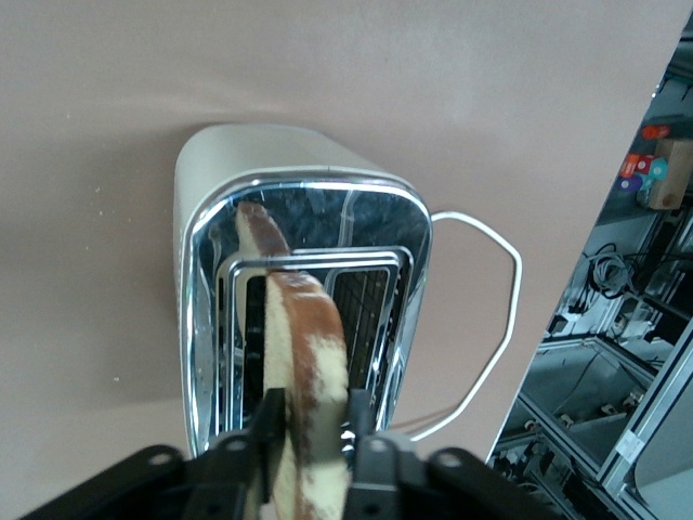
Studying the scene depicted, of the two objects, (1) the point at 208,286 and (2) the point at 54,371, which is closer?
(1) the point at 208,286

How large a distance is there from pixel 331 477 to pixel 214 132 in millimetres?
268

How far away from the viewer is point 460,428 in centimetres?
70.0

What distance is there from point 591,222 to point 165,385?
1.973ft

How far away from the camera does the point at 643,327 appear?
80.06 inches

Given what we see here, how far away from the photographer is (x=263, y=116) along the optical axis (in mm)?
370

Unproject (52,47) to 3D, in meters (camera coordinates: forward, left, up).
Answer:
(0.295, 0.211, 0.152)

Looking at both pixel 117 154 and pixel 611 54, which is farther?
pixel 611 54

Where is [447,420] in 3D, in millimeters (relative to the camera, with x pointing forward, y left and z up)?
(668, -157, -255)

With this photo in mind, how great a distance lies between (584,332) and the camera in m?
1.897

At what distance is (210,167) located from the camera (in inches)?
9.63

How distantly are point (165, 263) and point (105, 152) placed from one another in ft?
0.359

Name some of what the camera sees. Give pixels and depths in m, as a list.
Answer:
- bread [308, 368]: 0.143 m

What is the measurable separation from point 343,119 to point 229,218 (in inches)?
8.86

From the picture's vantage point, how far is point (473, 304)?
58.0cm

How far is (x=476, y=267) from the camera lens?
1.810 ft

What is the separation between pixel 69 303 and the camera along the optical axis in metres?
0.374
